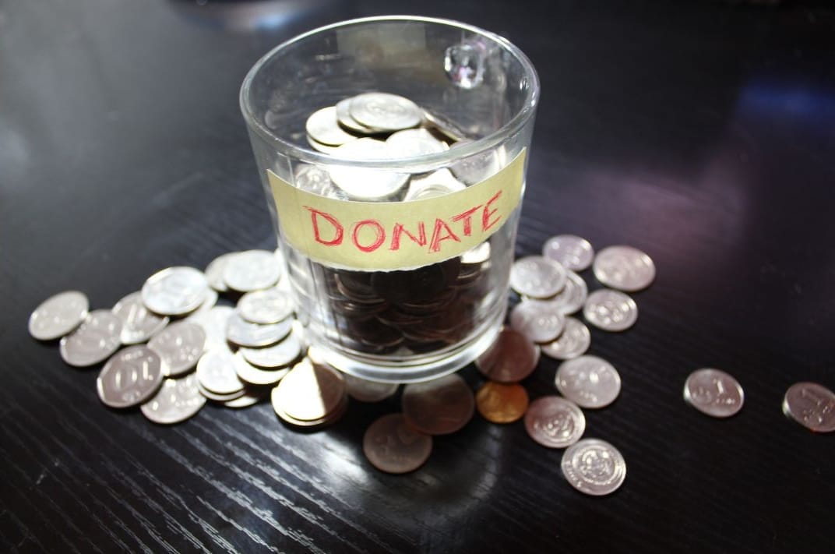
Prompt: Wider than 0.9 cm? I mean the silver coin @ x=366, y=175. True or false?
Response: true

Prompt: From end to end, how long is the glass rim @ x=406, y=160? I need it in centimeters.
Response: 8.4 cm

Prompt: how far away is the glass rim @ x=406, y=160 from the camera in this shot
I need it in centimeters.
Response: 28.5 cm

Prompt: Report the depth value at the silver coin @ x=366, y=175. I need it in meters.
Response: 0.305 m

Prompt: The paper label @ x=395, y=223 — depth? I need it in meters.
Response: 0.299 m

